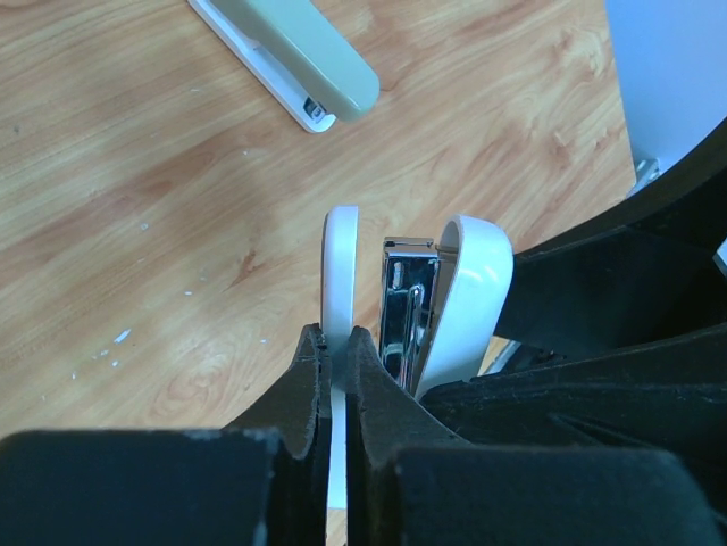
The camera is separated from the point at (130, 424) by 9.3 inches.
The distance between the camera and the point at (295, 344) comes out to 11.8 inches.
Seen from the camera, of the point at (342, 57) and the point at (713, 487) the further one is the point at (342, 57).
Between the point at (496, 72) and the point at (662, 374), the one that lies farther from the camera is the point at (496, 72).
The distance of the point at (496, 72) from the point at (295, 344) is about 11.3 inches.
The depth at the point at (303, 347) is 4.9 inches.
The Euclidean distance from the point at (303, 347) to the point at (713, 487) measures 4.1 inches.
